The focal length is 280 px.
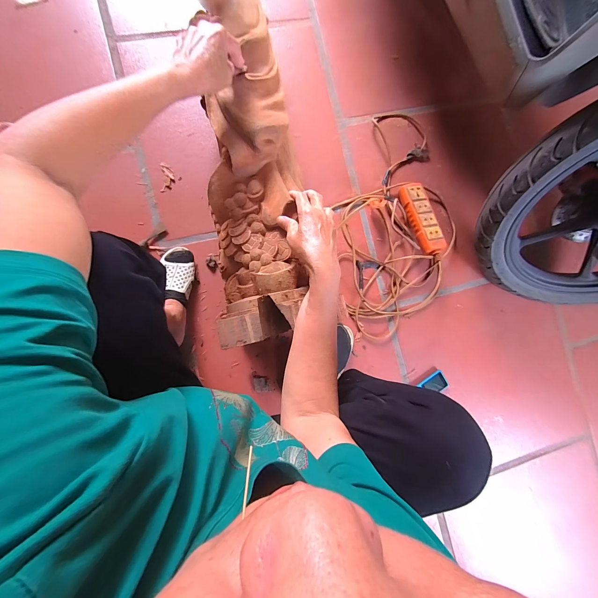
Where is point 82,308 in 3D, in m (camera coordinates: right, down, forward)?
(-0.142, 0.006, 0.182)

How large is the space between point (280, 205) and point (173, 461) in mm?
376

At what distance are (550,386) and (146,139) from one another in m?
1.29

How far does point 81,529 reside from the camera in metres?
0.10

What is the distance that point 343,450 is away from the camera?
0.30 m

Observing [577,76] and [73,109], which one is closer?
[73,109]

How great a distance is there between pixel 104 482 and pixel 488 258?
0.80 metres

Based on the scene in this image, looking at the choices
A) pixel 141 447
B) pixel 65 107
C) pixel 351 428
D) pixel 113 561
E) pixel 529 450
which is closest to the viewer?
pixel 113 561

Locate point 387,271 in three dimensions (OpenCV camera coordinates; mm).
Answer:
(237, -74, 744)

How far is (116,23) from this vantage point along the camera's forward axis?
0.68m

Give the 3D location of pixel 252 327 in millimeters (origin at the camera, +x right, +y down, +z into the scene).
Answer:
(-68, 42, 406)

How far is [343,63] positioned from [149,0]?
0.52 m

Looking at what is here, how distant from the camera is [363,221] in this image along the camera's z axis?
75.6 cm

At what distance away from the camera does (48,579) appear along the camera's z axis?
90 millimetres

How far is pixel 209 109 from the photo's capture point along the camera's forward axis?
1.575 ft

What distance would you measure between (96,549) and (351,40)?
1115 millimetres

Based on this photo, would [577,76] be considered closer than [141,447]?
No

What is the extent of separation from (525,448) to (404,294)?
57.5 cm

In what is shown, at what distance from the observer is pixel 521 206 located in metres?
0.57

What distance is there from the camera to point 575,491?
82.1 centimetres

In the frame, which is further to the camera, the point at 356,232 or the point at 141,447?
the point at 356,232

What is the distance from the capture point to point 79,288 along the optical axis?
188 mm

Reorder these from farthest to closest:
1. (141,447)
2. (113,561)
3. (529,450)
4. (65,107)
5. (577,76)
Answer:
(529,450) → (577,76) → (65,107) → (141,447) → (113,561)
